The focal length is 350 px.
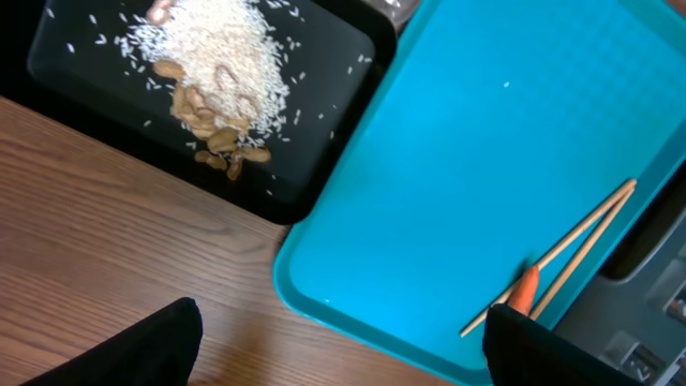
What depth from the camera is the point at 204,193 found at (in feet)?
1.064

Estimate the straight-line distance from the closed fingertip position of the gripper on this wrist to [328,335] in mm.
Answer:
305

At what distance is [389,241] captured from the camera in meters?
0.351

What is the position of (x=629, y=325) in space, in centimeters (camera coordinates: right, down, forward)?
(28.0, 12.8, 33.8)

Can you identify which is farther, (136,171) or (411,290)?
(411,290)

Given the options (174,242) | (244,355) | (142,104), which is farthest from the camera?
(244,355)

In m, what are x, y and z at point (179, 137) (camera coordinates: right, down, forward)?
(-0.146, -0.050, 0.306)

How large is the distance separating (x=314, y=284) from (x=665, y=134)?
38.7 centimetres

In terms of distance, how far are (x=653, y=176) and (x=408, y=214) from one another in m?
0.256

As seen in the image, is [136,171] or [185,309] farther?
[136,171]

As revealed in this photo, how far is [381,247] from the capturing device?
0.352 metres

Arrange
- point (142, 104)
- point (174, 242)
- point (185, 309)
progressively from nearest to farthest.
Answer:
point (185, 309) → point (142, 104) → point (174, 242)

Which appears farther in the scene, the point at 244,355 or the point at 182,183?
the point at 244,355

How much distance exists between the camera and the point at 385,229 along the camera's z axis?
0.347 meters

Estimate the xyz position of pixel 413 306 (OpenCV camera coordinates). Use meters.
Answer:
(0.073, 0.119, 0.372)

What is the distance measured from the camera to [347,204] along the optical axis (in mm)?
337

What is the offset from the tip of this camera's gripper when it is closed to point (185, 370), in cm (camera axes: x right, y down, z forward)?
(-3.9, 1.1, -0.8)

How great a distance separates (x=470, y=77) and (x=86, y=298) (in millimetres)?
425

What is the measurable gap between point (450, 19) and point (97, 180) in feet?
1.134

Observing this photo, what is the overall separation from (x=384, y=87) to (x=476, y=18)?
0.328 ft

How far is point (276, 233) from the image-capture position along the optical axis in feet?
1.117

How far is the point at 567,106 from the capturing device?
1.086ft

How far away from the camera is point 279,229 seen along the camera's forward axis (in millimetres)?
340

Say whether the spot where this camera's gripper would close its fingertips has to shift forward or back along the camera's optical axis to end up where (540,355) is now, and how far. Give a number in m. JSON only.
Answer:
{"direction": "back", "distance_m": 0.026}

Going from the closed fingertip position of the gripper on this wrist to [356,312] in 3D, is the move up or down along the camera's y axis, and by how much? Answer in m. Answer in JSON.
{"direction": "down", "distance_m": 0.091}

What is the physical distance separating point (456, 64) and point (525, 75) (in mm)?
68

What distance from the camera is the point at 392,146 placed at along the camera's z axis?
32.6cm
